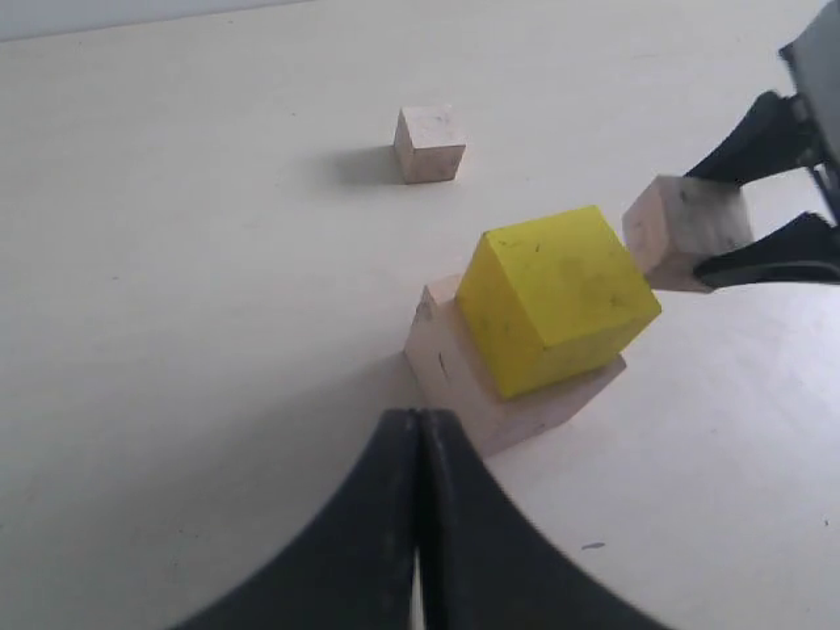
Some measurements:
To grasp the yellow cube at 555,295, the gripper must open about 8.1 centimetres.
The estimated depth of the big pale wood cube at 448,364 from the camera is 33.8 centimetres.
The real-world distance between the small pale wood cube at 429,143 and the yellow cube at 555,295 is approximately 20.5 centimetres.
